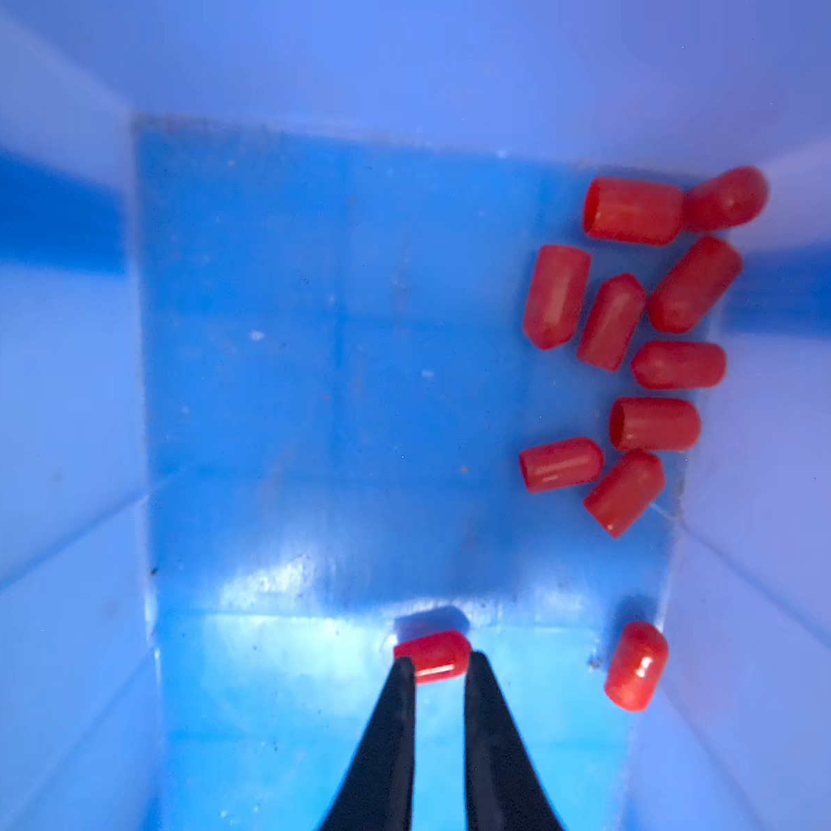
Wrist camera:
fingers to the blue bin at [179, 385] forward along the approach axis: 1.2 inches
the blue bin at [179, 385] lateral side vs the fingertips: left
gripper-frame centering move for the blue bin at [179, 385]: left: 2.3 inches; up: 1.9 inches
